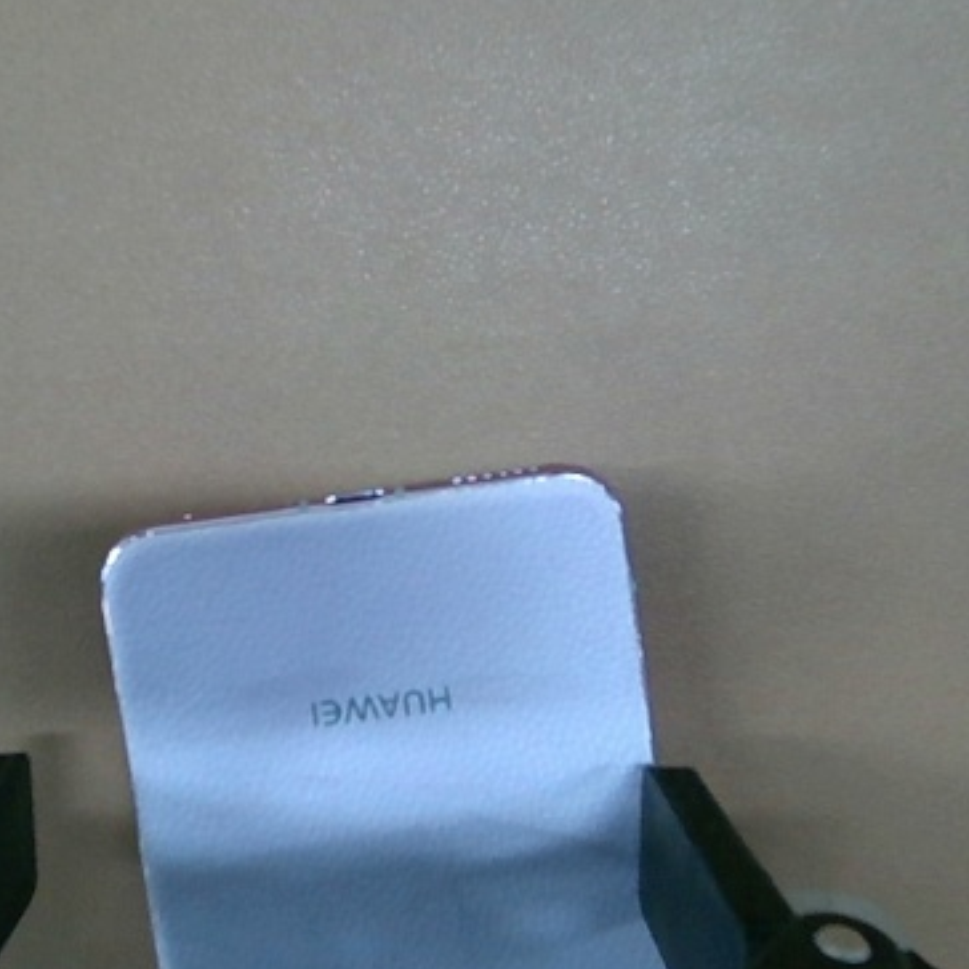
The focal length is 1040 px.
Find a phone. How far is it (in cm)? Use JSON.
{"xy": [379, 685], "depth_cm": 14.2}
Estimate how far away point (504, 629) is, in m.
0.142
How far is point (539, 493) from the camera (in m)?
0.141
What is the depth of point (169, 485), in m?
0.158
